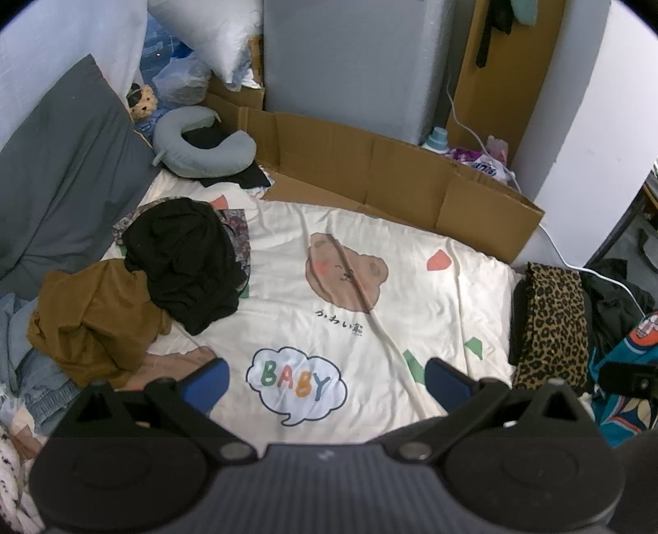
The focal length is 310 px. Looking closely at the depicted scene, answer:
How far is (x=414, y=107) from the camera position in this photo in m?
0.611

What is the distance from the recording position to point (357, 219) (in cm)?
76.3

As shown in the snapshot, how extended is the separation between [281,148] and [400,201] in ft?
1.247

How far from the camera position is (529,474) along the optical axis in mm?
43

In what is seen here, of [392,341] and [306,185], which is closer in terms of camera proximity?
[392,341]

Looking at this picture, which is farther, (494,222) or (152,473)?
(494,222)

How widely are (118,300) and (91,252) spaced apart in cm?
23.4

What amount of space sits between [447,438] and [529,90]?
96.5 centimetres

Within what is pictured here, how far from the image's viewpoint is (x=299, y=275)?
0.643m

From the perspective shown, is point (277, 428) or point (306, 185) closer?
point (277, 428)

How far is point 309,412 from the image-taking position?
0.477 m

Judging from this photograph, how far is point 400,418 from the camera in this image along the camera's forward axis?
0.473m

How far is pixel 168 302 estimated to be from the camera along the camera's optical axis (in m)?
0.538

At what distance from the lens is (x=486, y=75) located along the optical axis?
2.006 feet

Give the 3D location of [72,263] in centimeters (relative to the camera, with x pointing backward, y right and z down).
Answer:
(-51.7, -57.2, -6.0)

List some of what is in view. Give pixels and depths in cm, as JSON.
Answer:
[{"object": "black garment", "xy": [185, 259], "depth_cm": 57.3}, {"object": "cream bear-print blanket", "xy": [370, 329], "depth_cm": 57.9}, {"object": "patterned cloth", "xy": [239, 234], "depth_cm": 66.1}, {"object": "mustard garment", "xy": [95, 321], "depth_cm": 42.4}, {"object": "grey neck pillow", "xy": [198, 152], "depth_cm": 67.7}, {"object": "flattened cardboard sheet", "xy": [391, 181], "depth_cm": 73.7}]

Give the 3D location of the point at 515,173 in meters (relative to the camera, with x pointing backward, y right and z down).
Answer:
(-0.701, 0.547, -0.334)

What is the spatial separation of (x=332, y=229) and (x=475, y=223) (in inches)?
14.01
